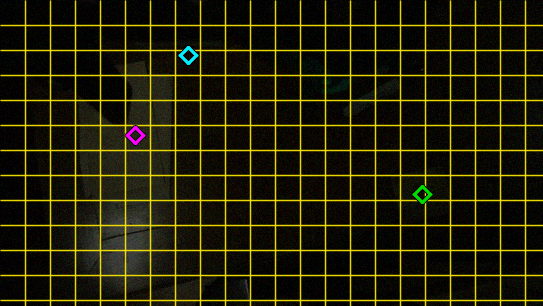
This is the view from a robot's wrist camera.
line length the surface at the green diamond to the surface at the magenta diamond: 38.6 cm
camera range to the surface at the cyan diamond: 42.7 cm
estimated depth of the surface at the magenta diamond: 39.9 cm
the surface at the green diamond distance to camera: 41.7 cm
